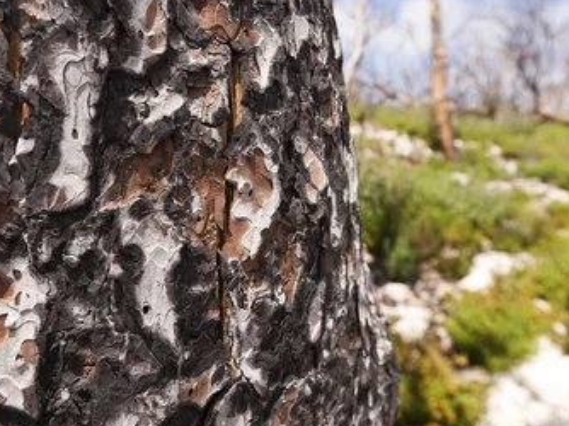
Q: What's the distance from my viewpoint to the white rock @ 493,270, in metres?
A: Roughly 3.63 meters
